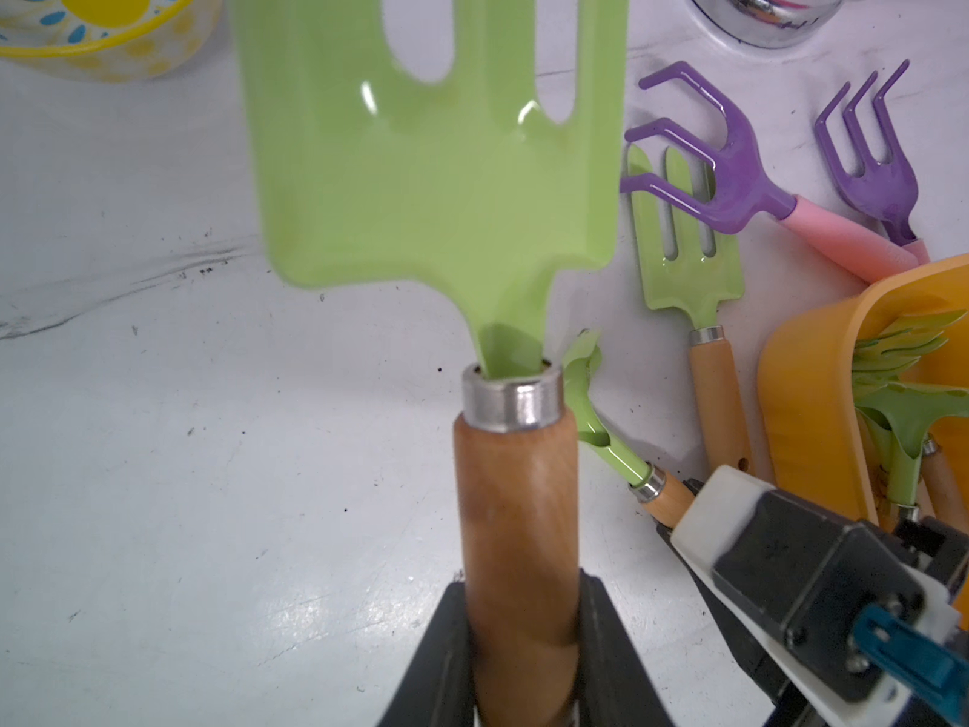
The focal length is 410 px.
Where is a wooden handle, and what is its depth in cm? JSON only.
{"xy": [519, 468], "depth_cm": 6.6}
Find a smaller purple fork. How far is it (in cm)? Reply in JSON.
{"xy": [879, 192], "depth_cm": 27.8}
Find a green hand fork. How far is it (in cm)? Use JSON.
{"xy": [693, 281], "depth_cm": 23.6}
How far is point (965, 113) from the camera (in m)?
0.316
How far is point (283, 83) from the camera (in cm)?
5.0
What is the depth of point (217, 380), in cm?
17.7
